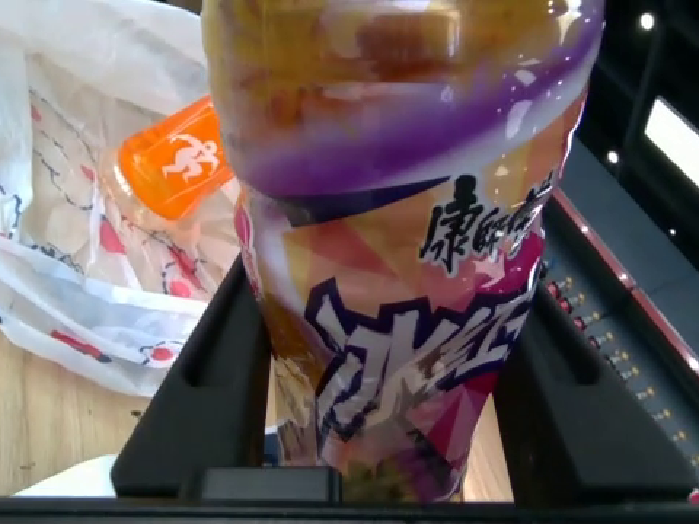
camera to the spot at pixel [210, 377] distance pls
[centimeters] about 8.0 cm
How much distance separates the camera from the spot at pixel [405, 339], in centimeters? about 7.5 cm
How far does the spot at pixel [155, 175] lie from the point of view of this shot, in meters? about 0.313 m
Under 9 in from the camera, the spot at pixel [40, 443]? yes
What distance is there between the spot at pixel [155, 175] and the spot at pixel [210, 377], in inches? about 10.6 in
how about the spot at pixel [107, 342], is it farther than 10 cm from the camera yes
